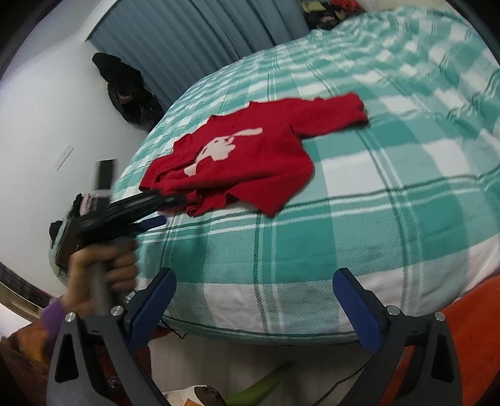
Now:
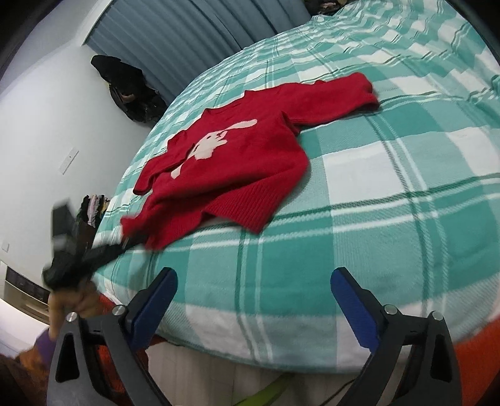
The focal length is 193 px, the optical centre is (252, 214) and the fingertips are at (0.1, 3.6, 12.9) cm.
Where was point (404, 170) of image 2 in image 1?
[385, 173]
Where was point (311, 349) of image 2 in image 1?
[316, 314]
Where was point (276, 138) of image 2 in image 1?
[285, 145]
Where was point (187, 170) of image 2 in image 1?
[202, 169]
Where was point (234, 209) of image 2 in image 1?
[248, 201]
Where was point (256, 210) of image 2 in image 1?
[269, 201]
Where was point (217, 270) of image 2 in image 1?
[236, 250]
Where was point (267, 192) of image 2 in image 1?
[278, 188]
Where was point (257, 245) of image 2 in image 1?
[271, 227]
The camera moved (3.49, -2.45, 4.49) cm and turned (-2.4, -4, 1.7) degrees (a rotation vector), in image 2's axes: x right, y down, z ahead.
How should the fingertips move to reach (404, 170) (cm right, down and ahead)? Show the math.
Same point in image 1: (385, 173)
Lens distortion: too large to triangulate
Depth by eye ≈ 14.3 cm
Right of the camera ≈ 15.0 cm
Down from the camera ≈ -4.4 cm
From the fingertips = (right, down, depth) - fingertips = (15.0, -4.4, 14.3) - (0.1, 3.6, 12.9) = (14.9, -8.0, 1.4) cm
Between the fingers? no
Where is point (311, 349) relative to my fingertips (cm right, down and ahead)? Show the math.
Same point in image 1: (316, 314)
Lens distortion: too large to triangulate
Depth by eye ≈ 14.1 cm
Right of the camera ≈ 5.4 cm
Down from the camera ≈ 12.5 cm
From the fingertips = (right, down, depth) - fingertips = (5.4, 12.5, 14.1) - (0.1, 3.6, 12.9) = (5.3, 8.9, 1.2) cm
Between the fingers? no
